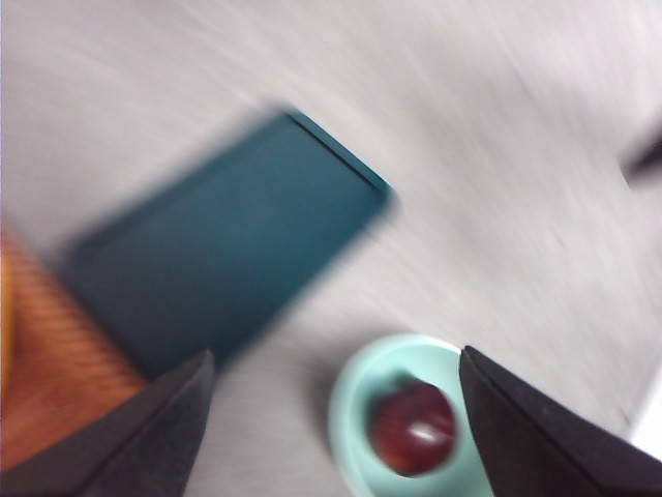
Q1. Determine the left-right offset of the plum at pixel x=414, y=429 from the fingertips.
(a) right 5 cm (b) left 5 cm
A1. (a)

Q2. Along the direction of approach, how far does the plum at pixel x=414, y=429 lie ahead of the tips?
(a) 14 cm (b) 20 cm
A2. (a)

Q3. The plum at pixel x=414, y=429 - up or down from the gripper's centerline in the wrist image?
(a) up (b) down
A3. (b)

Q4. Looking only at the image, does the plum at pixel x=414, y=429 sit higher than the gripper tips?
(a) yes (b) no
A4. (b)

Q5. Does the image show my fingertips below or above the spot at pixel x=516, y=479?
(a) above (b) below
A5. (a)

